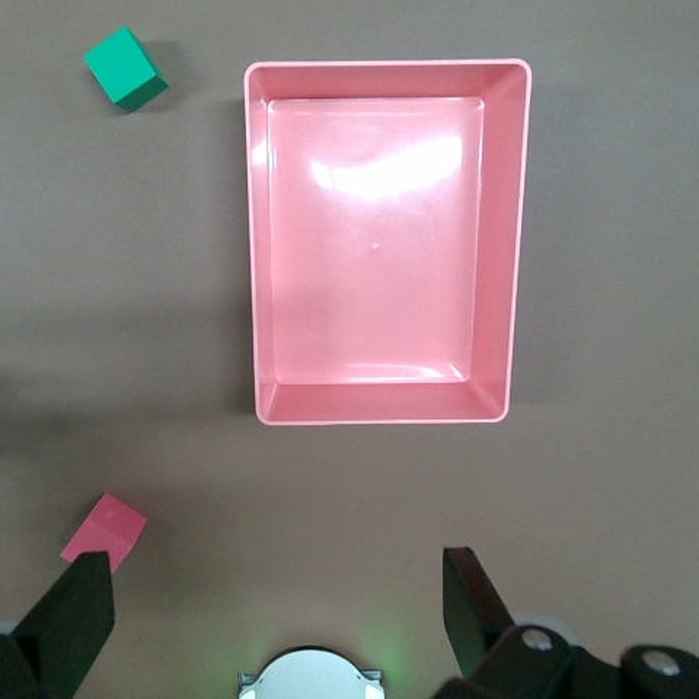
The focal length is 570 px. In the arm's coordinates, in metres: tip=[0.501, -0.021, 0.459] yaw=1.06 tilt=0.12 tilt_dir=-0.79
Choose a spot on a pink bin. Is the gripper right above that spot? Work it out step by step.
Pink bin: at (511, 233)
Where the gripper would land: (313, 310)
Offset right in the image ≈ 0.182 m
Offset up in the image ≈ 0.082 m
Image right, in the arm's axes = (cos(yaw), sin(yaw)) = (cos(1.06), sin(1.06)) = (0.489, 0.872)
Image up, in the arm's axes = (-sin(yaw), cos(yaw)) = (-0.872, 0.489)
Move = offset right × image right + offset up × image up = 0.182 × (0.489, 0.872) + 0.082 × (-0.872, 0.489) = (0.017, 0.199) m
New position = tip + move = (0.501, -0.021) + (0.017, 0.199) = (0.518, 0.178) m
Length of the move = √(0.017² + 0.199²) = 0.200 m
Lined up (within 0.02 m)? 0.200 ≥ 0.02, so no
